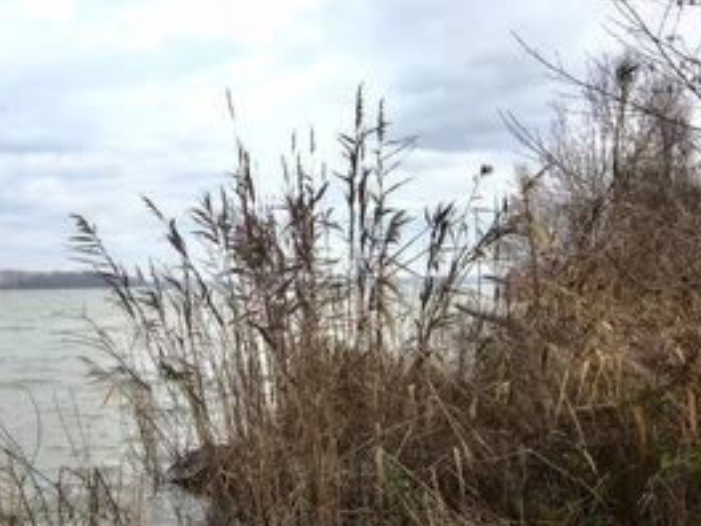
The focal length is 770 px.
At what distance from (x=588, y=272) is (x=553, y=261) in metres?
0.17

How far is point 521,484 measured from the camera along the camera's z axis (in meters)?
3.41

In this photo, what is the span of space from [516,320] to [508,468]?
2.66ft

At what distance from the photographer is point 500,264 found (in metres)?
4.31

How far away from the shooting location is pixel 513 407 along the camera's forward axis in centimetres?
371

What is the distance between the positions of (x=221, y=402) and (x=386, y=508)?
924 mm

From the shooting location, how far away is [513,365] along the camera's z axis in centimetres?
386

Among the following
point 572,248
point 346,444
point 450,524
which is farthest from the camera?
point 572,248

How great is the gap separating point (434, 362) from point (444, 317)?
28 cm

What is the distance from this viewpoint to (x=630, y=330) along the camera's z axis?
144 inches

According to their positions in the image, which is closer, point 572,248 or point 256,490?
point 256,490

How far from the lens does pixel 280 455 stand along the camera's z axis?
3.44 metres

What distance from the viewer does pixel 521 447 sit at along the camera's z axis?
3.40 metres

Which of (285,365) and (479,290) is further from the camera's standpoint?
(479,290)

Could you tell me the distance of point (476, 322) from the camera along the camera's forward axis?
13.5 feet

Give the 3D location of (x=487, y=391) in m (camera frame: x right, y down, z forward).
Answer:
(0.63, 0.62, 3.88)

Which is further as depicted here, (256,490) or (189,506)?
(189,506)

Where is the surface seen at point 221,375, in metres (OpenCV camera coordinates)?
(-0.65, 0.56, 3.77)

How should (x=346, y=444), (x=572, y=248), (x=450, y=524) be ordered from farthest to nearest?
(x=572, y=248) > (x=346, y=444) > (x=450, y=524)

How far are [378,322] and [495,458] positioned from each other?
0.83 meters

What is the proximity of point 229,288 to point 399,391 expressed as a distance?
3.13ft

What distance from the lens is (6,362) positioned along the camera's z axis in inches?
596

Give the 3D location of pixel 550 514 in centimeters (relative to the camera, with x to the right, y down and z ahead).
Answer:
(77, 101, 329)
